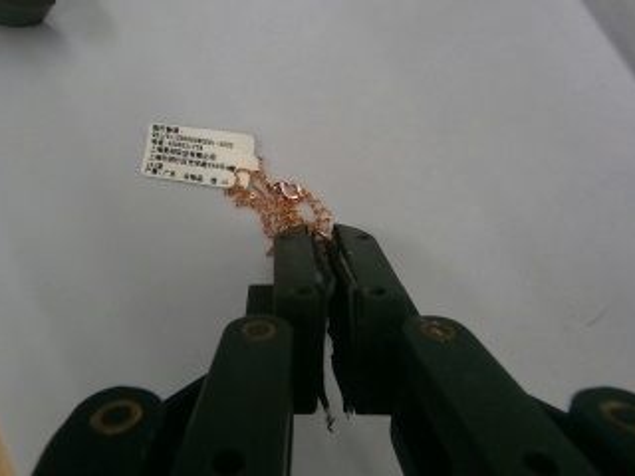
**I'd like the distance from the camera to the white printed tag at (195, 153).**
11.5 centimetres

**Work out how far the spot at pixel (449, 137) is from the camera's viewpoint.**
12.0 centimetres

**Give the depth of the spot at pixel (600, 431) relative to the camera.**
5.4 centimetres

